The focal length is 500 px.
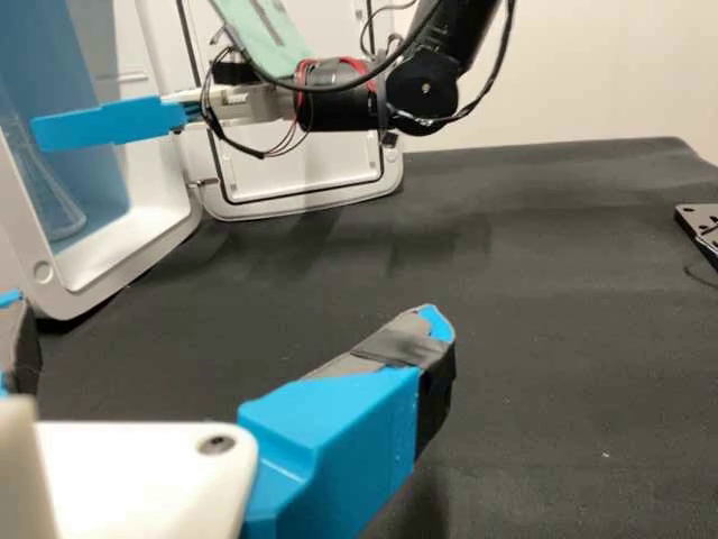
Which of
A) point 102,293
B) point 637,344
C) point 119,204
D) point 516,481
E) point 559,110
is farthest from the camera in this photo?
point 559,110

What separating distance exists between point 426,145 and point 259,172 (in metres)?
0.305

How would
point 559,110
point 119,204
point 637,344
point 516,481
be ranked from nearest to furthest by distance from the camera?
point 516,481, point 637,344, point 119,204, point 559,110

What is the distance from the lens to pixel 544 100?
74.6cm

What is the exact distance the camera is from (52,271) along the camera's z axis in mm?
417

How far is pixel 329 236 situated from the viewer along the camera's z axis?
562 mm

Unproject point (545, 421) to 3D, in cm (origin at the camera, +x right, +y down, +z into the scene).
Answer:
(10.7, 8.5, 28.5)

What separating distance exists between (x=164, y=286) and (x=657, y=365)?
41.7 centimetres

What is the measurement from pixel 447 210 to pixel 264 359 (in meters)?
0.313

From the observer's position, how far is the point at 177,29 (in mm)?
542

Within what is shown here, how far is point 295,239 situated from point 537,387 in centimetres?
32.9

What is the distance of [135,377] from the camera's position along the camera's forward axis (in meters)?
0.365

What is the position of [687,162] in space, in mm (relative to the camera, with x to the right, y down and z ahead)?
(416, -137, 640)

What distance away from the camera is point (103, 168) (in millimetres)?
591

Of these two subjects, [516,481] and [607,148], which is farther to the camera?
[607,148]

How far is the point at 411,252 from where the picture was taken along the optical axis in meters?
0.501

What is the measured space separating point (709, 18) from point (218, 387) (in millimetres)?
772

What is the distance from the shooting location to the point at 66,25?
532mm

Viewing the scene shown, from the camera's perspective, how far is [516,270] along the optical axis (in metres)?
0.444

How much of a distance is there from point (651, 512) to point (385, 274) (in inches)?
11.00

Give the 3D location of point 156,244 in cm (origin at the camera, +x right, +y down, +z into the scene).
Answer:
(-21.7, -2.9, 54.8)

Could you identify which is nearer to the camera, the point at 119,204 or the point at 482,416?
the point at 482,416

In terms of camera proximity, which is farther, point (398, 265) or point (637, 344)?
point (398, 265)
